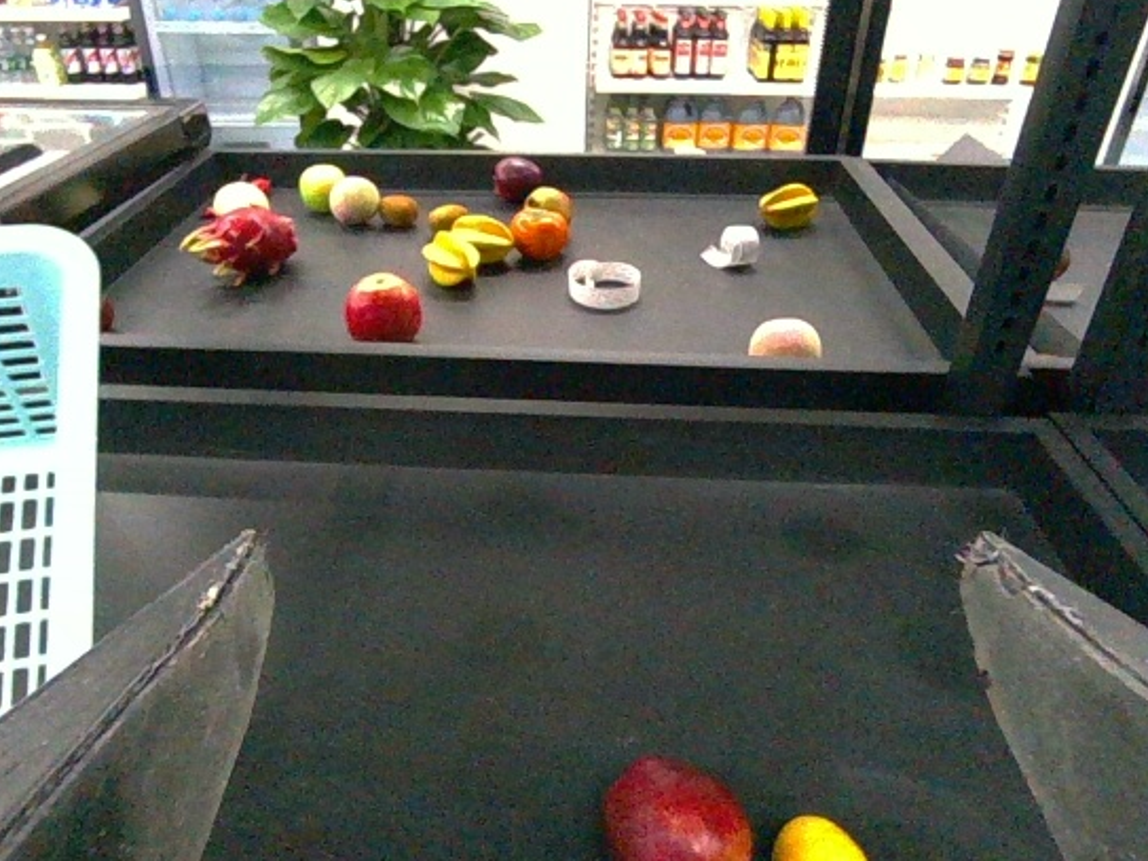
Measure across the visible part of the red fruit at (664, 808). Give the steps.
Physical size ≈ 8.0 cm
Edges: (603, 808), (741, 808)
Size in pixels = 741 − 603 = 138 px
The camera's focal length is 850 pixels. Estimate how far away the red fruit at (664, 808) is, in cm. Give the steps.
Distance = focal length × physical size / size in pixels = 850 × 8.0 / 138 = 49.3 cm
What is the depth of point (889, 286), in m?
1.159
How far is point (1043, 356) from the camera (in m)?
0.863
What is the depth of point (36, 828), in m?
0.060
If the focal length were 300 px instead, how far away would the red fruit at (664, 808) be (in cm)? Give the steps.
Distance = focal length × physical size / size in pixels = 300 × 8.0 / 138 = 17.4 cm
